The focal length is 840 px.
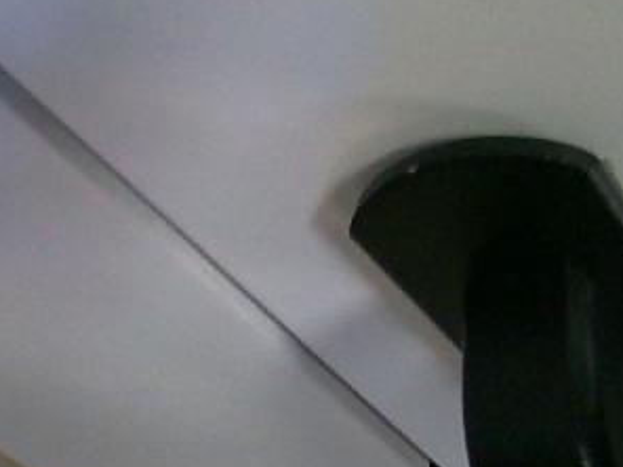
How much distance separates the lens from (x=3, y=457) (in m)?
0.20

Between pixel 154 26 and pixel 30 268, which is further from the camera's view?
pixel 30 268

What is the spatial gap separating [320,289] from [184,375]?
36 millimetres

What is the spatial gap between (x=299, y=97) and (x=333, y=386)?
0.06 meters

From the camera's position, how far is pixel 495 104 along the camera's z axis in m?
0.08

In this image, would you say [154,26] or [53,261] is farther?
[53,261]

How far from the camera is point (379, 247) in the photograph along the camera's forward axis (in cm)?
9.4

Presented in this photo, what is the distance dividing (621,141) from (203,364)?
7.3 centimetres

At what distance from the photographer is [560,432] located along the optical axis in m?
0.09

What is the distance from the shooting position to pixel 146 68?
83 millimetres

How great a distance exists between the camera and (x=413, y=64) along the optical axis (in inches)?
3.15

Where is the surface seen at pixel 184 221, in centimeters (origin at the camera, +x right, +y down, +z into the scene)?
(-1.6, -0.1, 10.4)

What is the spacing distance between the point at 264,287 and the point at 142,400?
0.155 ft

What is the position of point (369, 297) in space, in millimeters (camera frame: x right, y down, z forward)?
(7, 8, 113)

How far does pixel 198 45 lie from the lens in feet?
0.26

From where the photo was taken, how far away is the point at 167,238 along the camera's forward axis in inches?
4.20

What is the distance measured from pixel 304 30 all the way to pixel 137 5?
1.6 cm

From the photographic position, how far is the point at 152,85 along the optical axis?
8.5 cm

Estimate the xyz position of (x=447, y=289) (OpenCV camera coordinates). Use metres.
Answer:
(0.015, 0.006, 0.097)

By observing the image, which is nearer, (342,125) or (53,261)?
(342,125)
